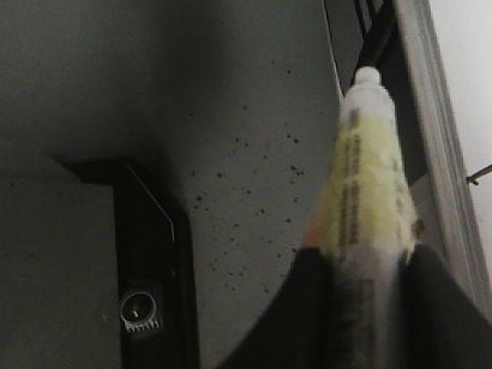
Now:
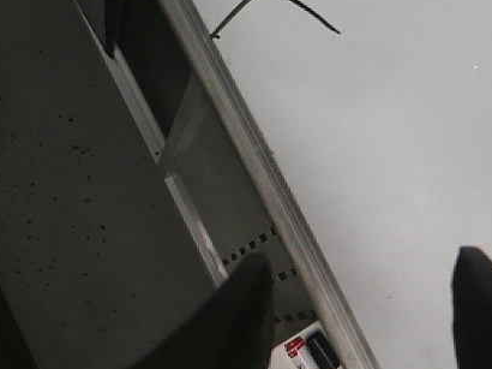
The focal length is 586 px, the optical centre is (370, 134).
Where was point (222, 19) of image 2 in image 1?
[487, 165]
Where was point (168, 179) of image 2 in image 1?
hidden
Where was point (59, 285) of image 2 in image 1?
[243, 294]
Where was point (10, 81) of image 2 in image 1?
[256, 92]
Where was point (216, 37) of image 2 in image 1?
[473, 183]
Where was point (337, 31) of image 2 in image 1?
out of view
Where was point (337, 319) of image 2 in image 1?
out of view
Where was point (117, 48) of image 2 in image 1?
hidden
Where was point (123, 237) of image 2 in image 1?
hidden
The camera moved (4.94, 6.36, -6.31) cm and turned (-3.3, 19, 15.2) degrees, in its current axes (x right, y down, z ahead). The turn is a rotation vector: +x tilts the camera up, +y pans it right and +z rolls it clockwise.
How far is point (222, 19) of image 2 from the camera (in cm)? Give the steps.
Match in image 1: (487, 165)
Lens distortion: small
With the camera's turn undone = (487, 165) rotated by (3.3, -19, -15.2) degrees = (292, 125)
Disparity in y = 125 − 19 = 106 px
Pixels from centre = 125 − 134 = -9 px
Depth = (focal length × move down − pixels from centre × move ahead) ÷ disparity = (586 × 6.36 − (-9) × (-6.31)) ÷ 106 = (3726.96 − 56.79) ÷ 106 = 3670.17 ÷ 106 = 34.6 cm
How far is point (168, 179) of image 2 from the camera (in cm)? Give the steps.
Match in image 1: hidden, so can't triangulate
Depth by eye ≈ 71.4 cm
